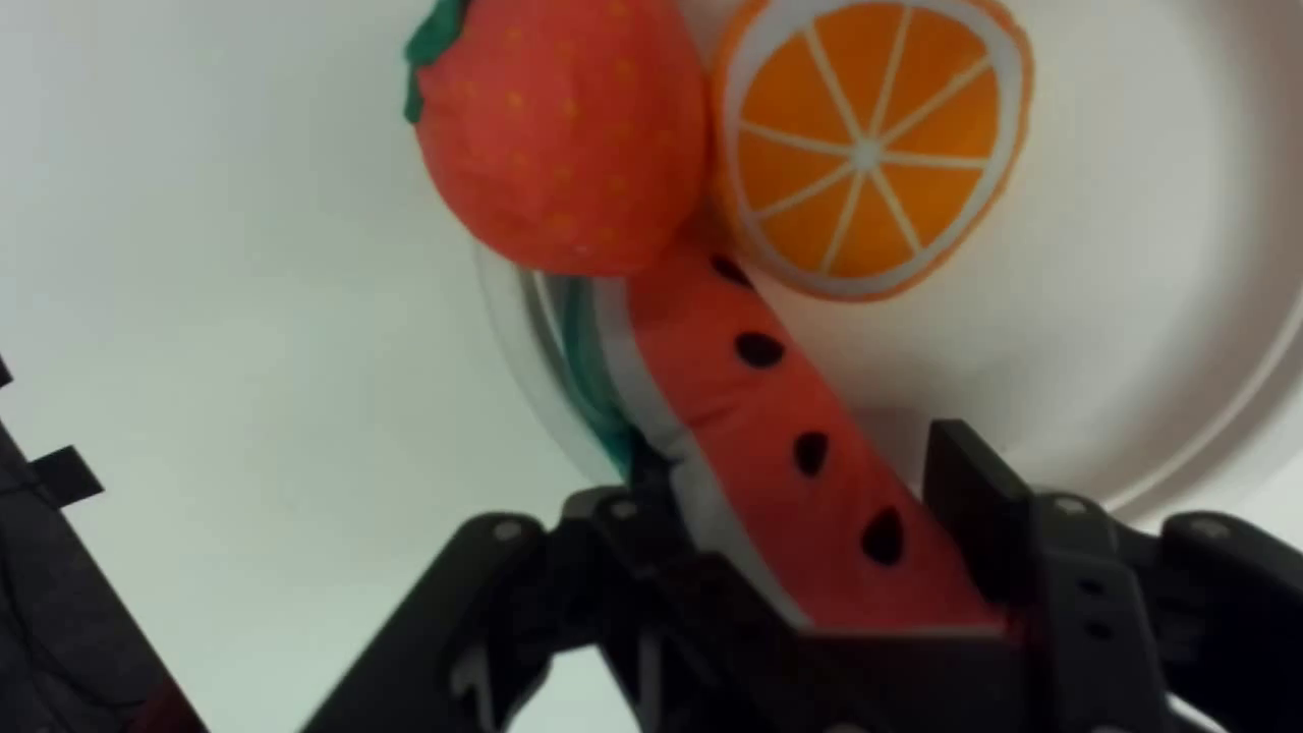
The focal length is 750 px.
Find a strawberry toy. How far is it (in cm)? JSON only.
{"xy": [564, 137], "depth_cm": 11.1}
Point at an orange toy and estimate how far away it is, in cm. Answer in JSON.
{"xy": [865, 154], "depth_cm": 12.4}
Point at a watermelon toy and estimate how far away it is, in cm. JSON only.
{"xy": [703, 376], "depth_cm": 14.1}
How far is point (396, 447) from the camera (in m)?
0.214
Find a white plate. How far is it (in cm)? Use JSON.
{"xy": [1141, 255], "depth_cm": 15.1}
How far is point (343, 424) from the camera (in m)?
0.216
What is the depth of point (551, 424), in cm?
19.5
